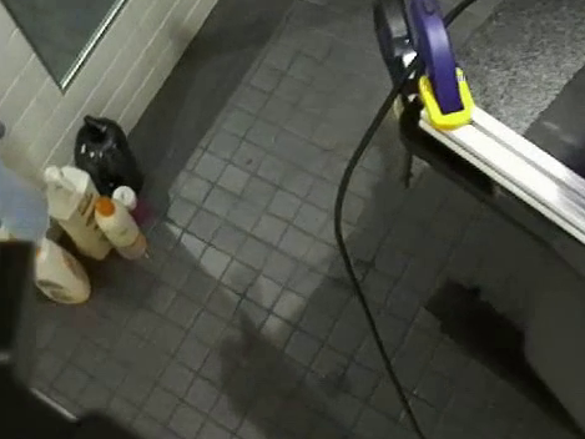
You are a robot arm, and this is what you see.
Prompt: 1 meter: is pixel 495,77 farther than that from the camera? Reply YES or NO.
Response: NO

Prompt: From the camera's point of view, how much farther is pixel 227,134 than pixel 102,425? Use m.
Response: Around 1.72 meters

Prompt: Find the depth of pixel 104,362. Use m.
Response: Around 1.69 meters

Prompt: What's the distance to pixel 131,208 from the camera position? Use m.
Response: Around 1.68 meters

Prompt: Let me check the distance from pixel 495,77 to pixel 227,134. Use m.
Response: Around 1.16 meters

